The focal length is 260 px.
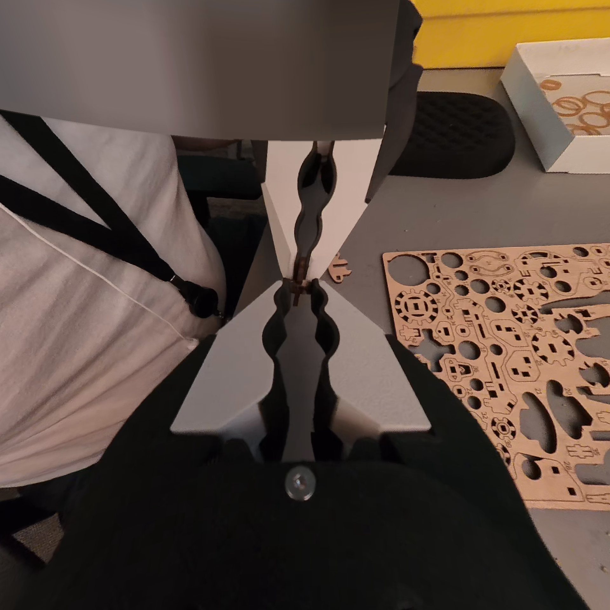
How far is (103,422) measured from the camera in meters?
0.209

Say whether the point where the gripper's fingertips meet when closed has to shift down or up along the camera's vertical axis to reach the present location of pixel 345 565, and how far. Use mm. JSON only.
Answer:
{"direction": "down", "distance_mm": 54}

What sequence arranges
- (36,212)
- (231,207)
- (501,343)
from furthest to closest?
(231,207) > (501,343) > (36,212)

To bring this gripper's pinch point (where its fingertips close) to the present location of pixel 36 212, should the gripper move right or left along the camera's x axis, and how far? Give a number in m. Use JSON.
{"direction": "left", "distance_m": 0.136}

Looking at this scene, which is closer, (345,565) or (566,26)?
(345,565)

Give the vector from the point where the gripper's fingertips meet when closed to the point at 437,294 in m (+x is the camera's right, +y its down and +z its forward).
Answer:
(0.100, 0.005, 0.035)

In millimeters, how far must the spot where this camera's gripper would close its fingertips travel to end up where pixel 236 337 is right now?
69

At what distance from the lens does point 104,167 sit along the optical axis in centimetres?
16.8

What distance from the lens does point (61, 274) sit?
0.483ft

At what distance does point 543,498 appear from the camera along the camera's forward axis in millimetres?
130

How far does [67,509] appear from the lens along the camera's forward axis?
259mm

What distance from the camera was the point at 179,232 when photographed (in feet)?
0.790

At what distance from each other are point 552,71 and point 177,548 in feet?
1.749

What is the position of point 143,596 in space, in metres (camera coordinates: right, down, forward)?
(-0.024, 0.043, 0.038)

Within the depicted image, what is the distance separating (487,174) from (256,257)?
0.763 ft

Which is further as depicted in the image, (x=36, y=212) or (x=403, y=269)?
(x=403, y=269)

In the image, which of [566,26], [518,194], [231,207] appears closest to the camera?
[518,194]

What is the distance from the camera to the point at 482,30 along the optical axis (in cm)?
30.7

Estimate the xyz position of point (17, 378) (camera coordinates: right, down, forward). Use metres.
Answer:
(-0.152, 0.039, 0.136)

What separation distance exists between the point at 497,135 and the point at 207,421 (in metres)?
0.333

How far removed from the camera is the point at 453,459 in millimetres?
58

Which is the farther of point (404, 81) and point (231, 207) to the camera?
point (231, 207)

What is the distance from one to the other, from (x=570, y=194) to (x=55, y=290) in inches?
15.60

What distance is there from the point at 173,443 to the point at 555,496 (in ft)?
0.603

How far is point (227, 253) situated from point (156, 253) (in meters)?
0.190

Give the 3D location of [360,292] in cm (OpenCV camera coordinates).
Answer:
(4.3, -1.0, 19.8)

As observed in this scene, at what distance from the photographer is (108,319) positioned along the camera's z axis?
176 mm
